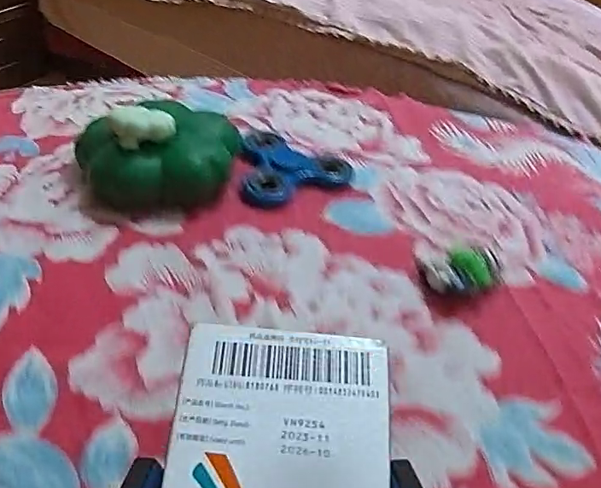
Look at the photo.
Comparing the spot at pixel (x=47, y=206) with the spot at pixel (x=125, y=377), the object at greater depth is the spot at pixel (x=47, y=206).
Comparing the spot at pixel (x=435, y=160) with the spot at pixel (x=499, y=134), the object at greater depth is the spot at pixel (x=499, y=134).
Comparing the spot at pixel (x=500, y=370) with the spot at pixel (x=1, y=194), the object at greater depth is the spot at pixel (x=1, y=194).
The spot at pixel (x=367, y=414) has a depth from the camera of 4.4in.
